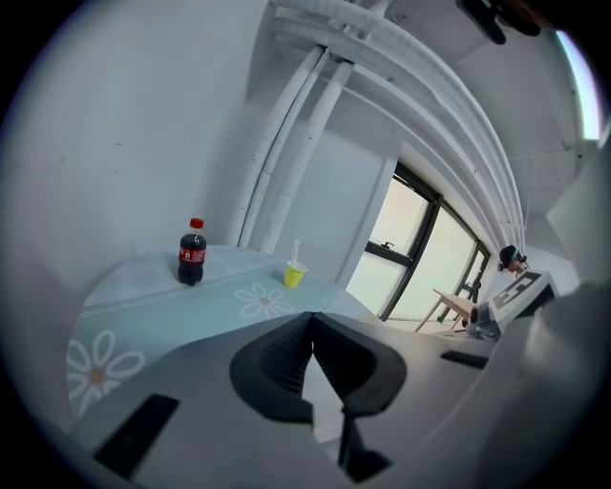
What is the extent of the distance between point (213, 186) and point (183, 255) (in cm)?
64.5

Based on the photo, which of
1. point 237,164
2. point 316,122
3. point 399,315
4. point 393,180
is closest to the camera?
point 316,122

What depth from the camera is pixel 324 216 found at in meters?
0.910

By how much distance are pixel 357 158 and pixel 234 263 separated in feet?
3.098

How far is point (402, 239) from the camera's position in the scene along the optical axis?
1449mm

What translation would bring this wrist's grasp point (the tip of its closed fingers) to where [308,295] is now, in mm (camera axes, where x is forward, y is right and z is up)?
(363, -2, -120)

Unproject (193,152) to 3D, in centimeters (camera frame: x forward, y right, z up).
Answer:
(50.0, -53.0, 43.1)

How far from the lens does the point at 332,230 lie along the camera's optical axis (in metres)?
0.948

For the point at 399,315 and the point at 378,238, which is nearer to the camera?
the point at 378,238

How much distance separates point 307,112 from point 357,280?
146.1cm

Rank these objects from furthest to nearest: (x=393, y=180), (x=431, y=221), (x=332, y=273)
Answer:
(x=431, y=221) > (x=393, y=180) > (x=332, y=273)

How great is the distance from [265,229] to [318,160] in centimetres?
53.2

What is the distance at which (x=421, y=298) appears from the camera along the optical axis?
67.14 inches

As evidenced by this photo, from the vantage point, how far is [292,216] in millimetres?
872

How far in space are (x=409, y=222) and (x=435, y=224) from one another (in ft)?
1.440

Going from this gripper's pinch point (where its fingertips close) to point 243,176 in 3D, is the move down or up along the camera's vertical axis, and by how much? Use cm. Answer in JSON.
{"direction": "up", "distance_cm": 37.3}

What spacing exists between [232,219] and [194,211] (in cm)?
31.4

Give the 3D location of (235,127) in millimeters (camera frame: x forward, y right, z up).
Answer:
(651, -416, 682)

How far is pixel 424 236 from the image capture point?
1399 millimetres

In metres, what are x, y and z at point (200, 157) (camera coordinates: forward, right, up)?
(0.568, -0.538, 0.445)

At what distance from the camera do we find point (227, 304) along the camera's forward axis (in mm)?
296

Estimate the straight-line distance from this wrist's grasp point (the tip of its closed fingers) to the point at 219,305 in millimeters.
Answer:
280

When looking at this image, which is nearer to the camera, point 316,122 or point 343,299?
point 343,299

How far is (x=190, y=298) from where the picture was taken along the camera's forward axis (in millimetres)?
254

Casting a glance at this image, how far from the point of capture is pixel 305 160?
24.86 inches

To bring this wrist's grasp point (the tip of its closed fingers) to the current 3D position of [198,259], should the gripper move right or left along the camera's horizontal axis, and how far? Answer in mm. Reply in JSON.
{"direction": "left", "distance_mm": 252}

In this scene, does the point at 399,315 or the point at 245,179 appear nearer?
the point at 245,179
